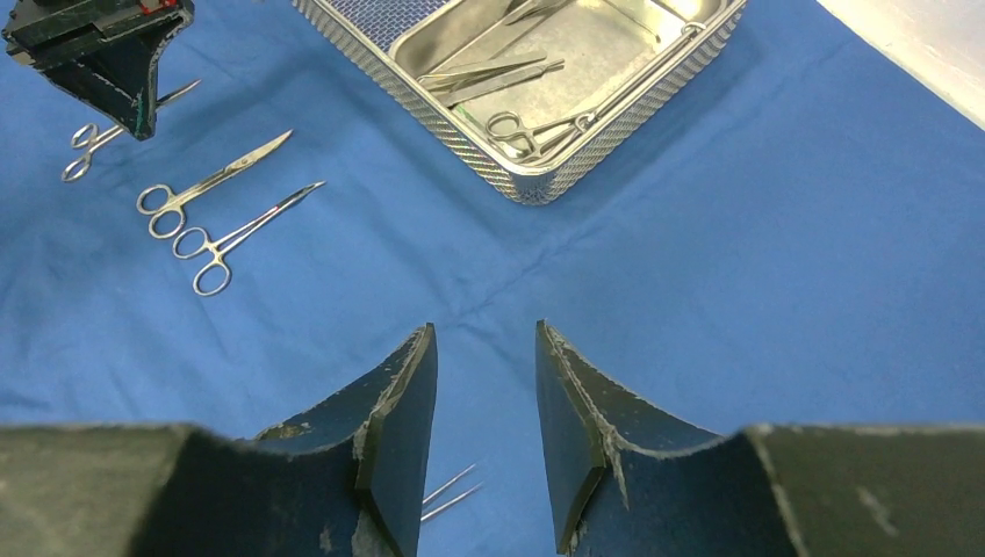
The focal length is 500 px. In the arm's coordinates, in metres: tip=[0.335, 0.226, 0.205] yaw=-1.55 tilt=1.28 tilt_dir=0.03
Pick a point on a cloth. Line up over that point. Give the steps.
Cloth: pixel (750, 266)
Spot straight below the gripper: (498, 417)
Offset right in the picture: about 0.180 m
Offset up in the picture: about 0.102 m
Picture right, in the arm's axes = (cos(yaw), sin(yaw)) = (cos(-1.55), sin(-1.55)) = (0.021, -1.000)
Picture up, in the arm's axes = (-sin(yaw), cos(yaw)) = (1.000, 0.021)
Move = offset right * picture right + offset up * picture up = 0.180 * (0.021, -1.000) + 0.102 * (1.000, 0.021) = (0.106, -0.178) m
Goal = tip + move = (0.335, 0.226) + (0.106, -0.178) = (0.441, 0.048) m
Distance to move = sqrt(0.106^2 + (-0.178)^2) = 0.207 m
Lined up already (within 0.02 m)? 0.207 >= 0.02, so no
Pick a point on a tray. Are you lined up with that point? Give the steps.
Tray: pixel (634, 45)
Spot straight below the gripper: (498, 417)
Offset right in the picture: about 0.119 m
Offset up in the picture: about 0.308 m
Picture right, in the arm's axes = (cos(yaw), sin(yaw)) = (cos(-1.55), sin(-1.55)) = (0.021, -1.000)
Picture up, in the arm's axes = (-sin(yaw), cos(yaw)) = (1.000, 0.021)
Move = offset right * picture right + offset up * picture up = 0.119 * (0.021, -1.000) + 0.308 * (1.000, 0.021) = (0.310, -0.113) m
Goal = tip + move = (0.335, 0.226) + (0.310, -0.113) = (0.645, 0.113) m
Distance to move = sqrt(0.310^2 + (-0.113)^2) = 0.330 m
Lined up (within 0.02 m)? 0.330 >= 0.02, so no
